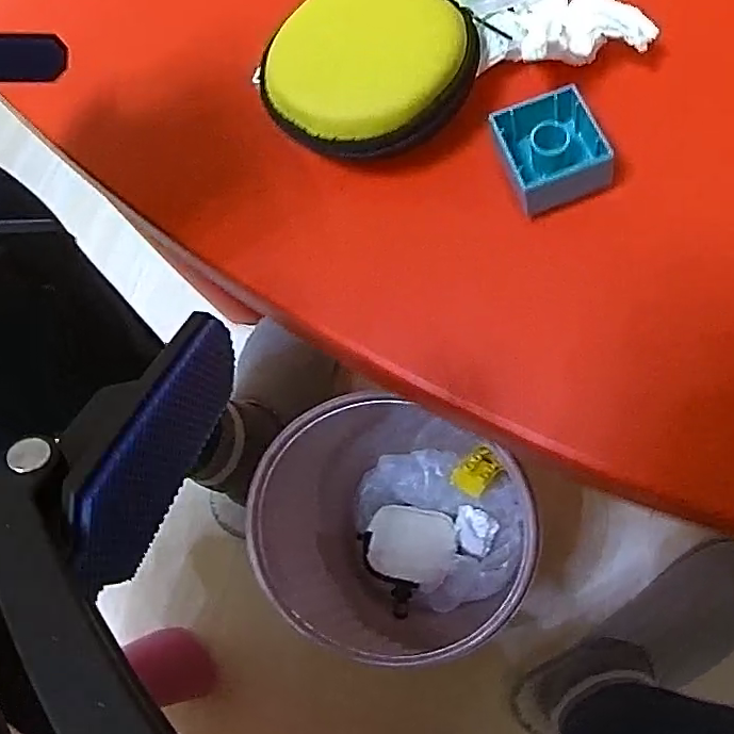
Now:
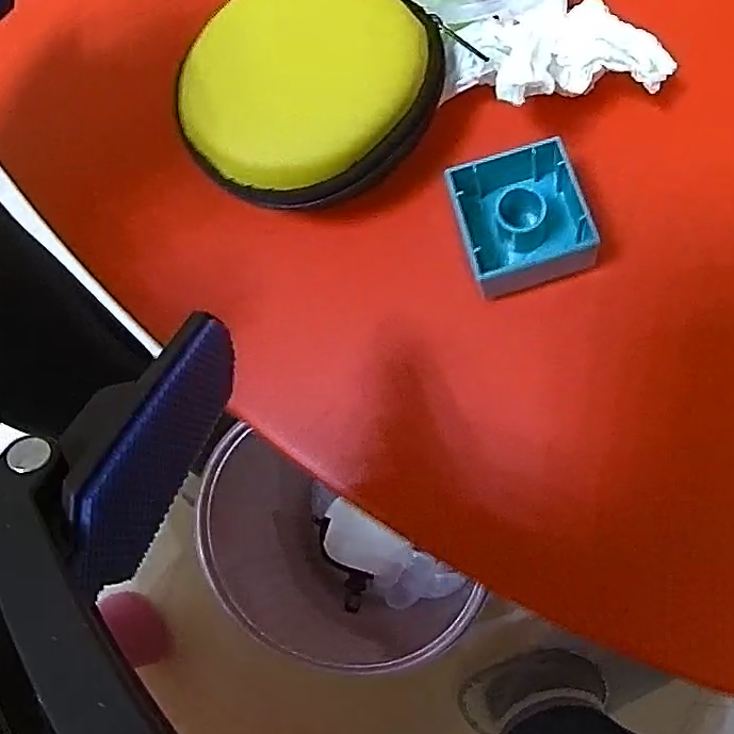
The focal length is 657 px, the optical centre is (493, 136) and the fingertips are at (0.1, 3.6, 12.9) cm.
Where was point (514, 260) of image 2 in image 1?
[549, 176]
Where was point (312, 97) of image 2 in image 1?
[380, 66]
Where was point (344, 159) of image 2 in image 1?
[408, 112]
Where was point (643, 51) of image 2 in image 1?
[632, 21]
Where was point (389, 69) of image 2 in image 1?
[437, 43]
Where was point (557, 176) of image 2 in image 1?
[575, 114]
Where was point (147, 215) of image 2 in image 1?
[237, 217]
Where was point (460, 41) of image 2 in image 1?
[488, 26]
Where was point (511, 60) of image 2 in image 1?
[530, 37]
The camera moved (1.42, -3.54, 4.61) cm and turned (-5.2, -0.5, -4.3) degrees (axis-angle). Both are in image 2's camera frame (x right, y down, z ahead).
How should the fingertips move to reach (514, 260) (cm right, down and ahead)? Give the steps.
Same point in image 1: (549, 176)
Lens distortion: small
Without the rotation = (549, 176) rotated by (5.2, 0.5, 4.3) degrees = (554, 121)
Shift in y = 121 - 260 = -139 px
Pixels from centre = 121 - 136 = -15 px
Depth = (focal length * move down - pixels from centre * move ahead) / shift = (657 * (-3.54) - (-15) * 4.61) / (-139) = (-2325.78 - (-69.15)) / (-139) = -2256.63 / (-139) = 16.2 cm
Right of the camera = (x - centre x) * depth / focal length = (514 - 493) * 16.2 / 657 = 0.5 cm
Down from the camera = (y - centre y) * depth / focal length = (260 - 136) * 16.2 / 657 = 3.1 cm
From the fingertips = (right, down, depth) - fingertips = (0.5, 3.1, 16.2) - (0.1, 3.6, 12.9) = (0.4, -0.5, 3.3) cm
Between the fingers? no
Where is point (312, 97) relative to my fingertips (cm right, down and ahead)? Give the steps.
Same point in image 1: (380, 66)
Lens distortion: small
Without the rotation = (380, 66) rotated by (5.2, 0.5, 4.3) degrees = (392, -3)
Shift in y = -3 - 97 = -100 px
Pixels from centre = -3 - 136 = -139 px
Depth = (focal length * move down - pixels from centre * move ahead) / shift = (657 * (-3.54) - (-139) * 4.61) / (-100) = (-2325.78 - (-640.79)) / (-100) = -1684.99 / (-100) = 16.8 cm
Right of the camera = (x - centre x) * depth / focal length = (312 - 493) * 16.8 / 657 = -4.6 cm
Down from the camera = (y - centre y) * depth / focal length = (97 - 136) * 16.8 / 657 = -1.0 cm
From the fingertips = (right, down, depth) - fingertips = (-4.6, -1.0, 16.8) - (0.1, 3.6, 12.9) = (-4.7, -4.6, 3.9) cm
Between the fingers? no
